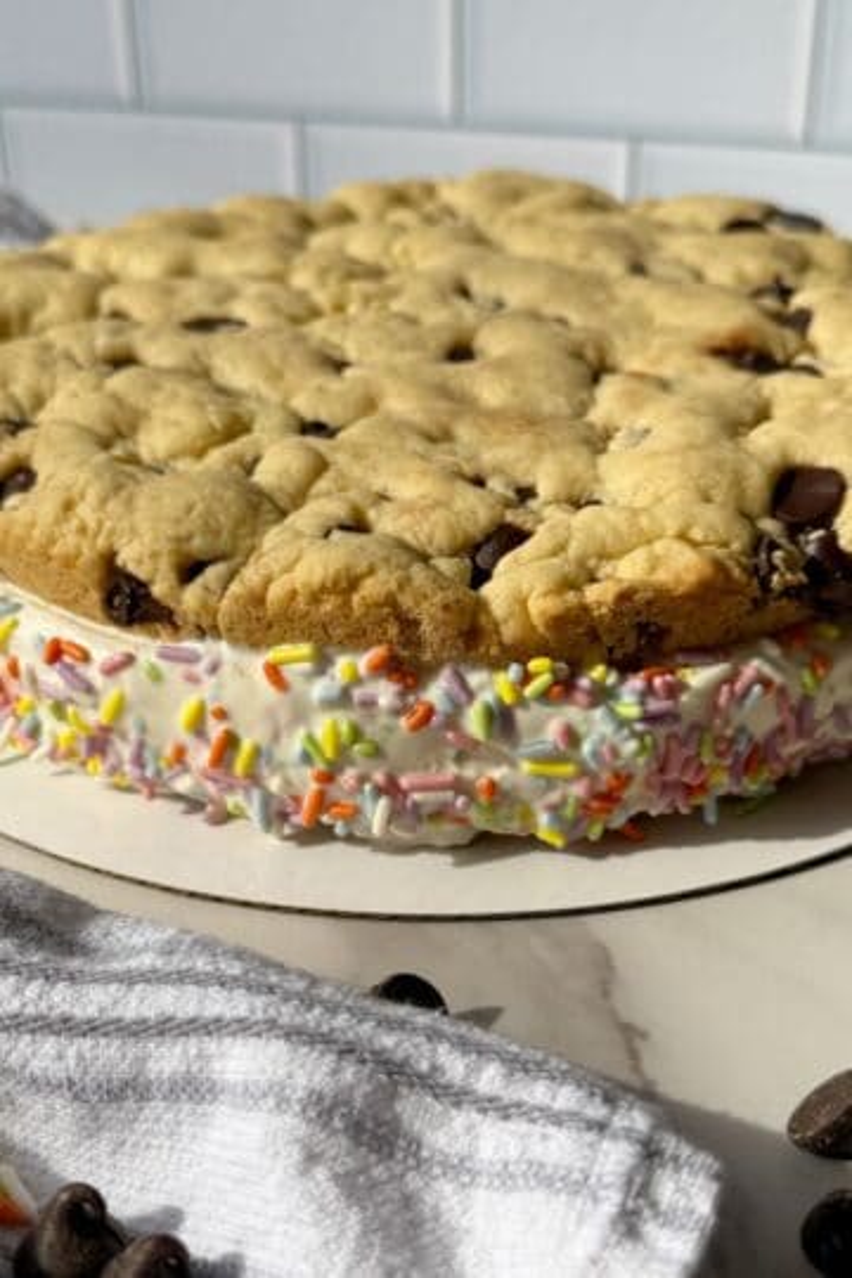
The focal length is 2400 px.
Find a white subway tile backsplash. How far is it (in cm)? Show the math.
Pixel: (453, 155)
Edges: (308, 152), (625, 157)
Apparent span = √((625 − 308)² + (157 − 152)²) = 317 px
True span ≈ 15.0 cm
Depth = focal length × true span / apparent span = 2400 × 15.0 / 317 = 113.6 cm
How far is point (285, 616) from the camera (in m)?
0.69
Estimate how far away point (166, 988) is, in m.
0.64
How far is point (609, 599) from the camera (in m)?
0.69
